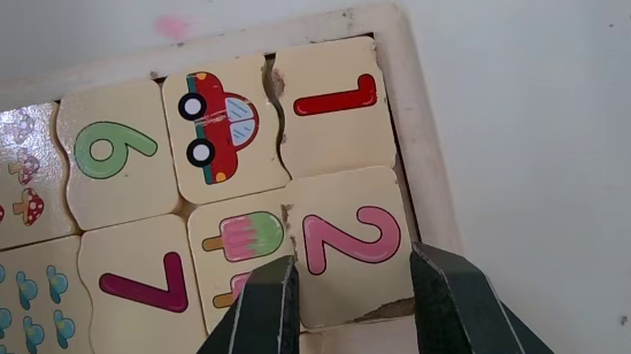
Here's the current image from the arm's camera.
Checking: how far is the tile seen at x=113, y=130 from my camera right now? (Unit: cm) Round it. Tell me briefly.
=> Measured from the camera, the tile seen at x=113, y=130 is 11 centimeters away.
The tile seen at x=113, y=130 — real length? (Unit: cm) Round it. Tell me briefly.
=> End to end, the tile seen at x=113, y=130 spans about 4 centimeters.
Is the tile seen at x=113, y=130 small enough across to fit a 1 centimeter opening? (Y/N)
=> N
